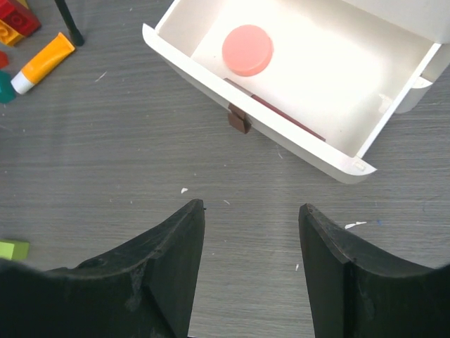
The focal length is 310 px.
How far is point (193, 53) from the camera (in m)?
0.36
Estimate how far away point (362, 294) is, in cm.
6.2
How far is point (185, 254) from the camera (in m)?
0.11
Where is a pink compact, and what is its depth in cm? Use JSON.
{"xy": [247, 50], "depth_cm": 33.9}
